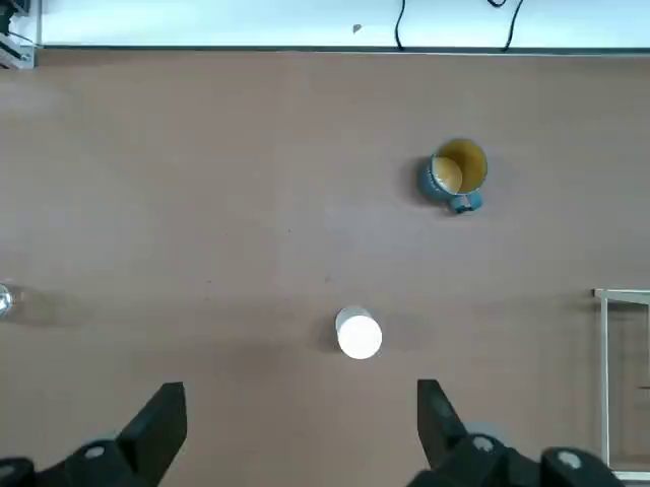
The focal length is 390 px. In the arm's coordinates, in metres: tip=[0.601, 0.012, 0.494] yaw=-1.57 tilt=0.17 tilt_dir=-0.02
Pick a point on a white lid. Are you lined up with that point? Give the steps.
White lid: at (360, 332)
Where the gripper would land: (321, 293)
Error right in the picture ≈ 0.053 m
Error up in the picture ≈ -0.044 m
Picture right, in the arm's axes = (cos(yaw), sin(yaw)) = (cos(-1.57), sin(-1.57)) = (0.001, -1.000)
Picture up, in the arm's axes = (-sin(yaw), cos(yaw)) = (1.000, 0.001)
Move = error right × picture right + error up × picture up = 0.053 × (0.001, -1.000) + (-0.044) × (1.000, 0.001) = (-0.044, -0.053) m
New position = tip + move = (0.601, 0.012) + (-0.044, -0.053) = (0.557, -0.041) m
Distance to move = √((-0.044)² + (-0.053)²) = 0.069 m
Lined up (within 0.02 m)? 0.069 ≥ 0.02, so no
